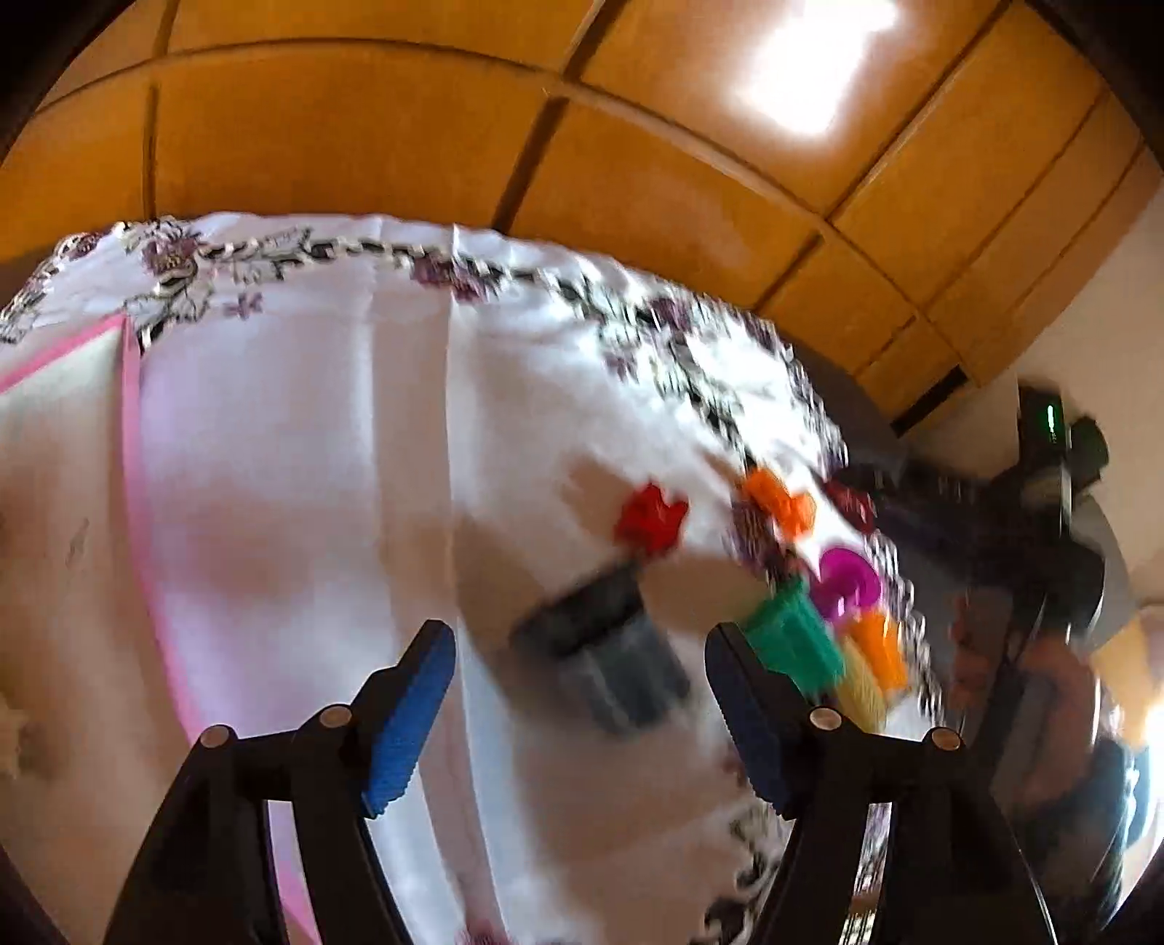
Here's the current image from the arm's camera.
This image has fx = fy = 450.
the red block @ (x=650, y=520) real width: 3.4 cm
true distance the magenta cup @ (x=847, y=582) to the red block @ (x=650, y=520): 14.1 cm
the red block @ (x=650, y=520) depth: 22.6 cm
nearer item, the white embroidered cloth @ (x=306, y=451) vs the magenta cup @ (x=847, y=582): the white embroidered cloth
